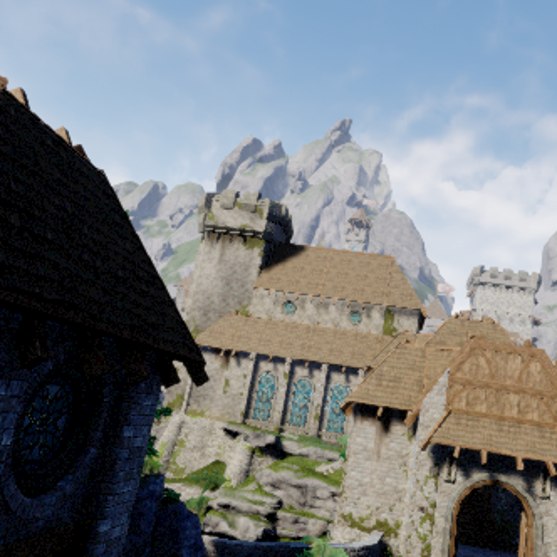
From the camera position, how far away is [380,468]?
23962 mm

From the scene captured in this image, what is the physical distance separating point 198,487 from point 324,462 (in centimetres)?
849

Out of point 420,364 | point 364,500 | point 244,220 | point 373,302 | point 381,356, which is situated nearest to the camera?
point 364,500

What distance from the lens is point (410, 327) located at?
4579 centimetres

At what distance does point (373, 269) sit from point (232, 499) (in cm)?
2740

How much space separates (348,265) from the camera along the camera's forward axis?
50.3m

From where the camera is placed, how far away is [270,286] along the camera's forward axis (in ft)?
161

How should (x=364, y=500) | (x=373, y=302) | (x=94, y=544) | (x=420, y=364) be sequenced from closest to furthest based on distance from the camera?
(x=94, y=544), (x=364, y=500), (x=420, y=364), (x=373, y=302)

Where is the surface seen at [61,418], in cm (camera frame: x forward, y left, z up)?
(878, 326, -215)

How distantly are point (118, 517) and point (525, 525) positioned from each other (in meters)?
17.0

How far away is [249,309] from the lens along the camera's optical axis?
49.2m

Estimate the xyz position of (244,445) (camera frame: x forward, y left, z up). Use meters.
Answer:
(37.98, 2.13, -11.57)

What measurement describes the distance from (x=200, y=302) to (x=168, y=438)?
12419 mm

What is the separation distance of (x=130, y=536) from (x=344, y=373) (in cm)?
3218

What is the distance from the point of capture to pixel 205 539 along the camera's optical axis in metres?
18.4

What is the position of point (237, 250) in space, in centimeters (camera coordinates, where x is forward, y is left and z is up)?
(5091, 351, 257)

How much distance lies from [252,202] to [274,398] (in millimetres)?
18290

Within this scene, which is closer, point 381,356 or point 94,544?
point 94,544

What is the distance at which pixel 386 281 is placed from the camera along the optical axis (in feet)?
159

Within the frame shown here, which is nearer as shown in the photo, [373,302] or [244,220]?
[373,302]

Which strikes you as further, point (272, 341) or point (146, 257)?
point (272, 341)

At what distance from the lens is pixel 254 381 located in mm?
44390

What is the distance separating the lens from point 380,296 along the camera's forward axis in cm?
4706
